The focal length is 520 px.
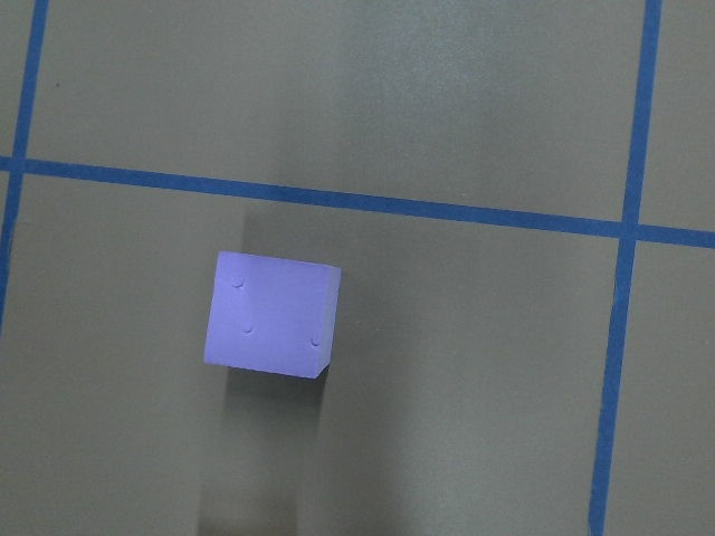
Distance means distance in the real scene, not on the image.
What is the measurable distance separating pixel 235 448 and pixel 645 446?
0.255m

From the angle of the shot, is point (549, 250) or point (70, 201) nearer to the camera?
point (549, 250)

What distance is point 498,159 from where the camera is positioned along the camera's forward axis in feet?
1.065

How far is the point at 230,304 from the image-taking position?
0.273 m

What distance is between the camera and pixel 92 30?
13.63 inches

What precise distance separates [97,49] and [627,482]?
0.440 m

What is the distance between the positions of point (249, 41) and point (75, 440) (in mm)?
286

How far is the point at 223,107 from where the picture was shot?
338 mm

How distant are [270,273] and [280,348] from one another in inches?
1.59

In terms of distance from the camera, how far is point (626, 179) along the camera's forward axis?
0.319 metres

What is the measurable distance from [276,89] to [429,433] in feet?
0.792

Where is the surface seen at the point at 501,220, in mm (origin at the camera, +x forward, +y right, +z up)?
(324, 90, 29)

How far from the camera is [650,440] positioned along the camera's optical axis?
1.028 feet

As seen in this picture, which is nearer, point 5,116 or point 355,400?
point 355,400

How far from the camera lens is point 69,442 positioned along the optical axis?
13.33 inches

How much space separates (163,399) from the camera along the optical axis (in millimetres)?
335

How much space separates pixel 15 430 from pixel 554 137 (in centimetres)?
40.0

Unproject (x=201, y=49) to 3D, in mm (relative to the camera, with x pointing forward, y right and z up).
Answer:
(340, -103, 143)

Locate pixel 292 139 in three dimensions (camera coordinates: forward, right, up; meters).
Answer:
(0.335, -0.043, 0.083)

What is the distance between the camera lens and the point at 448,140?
1.074 ft
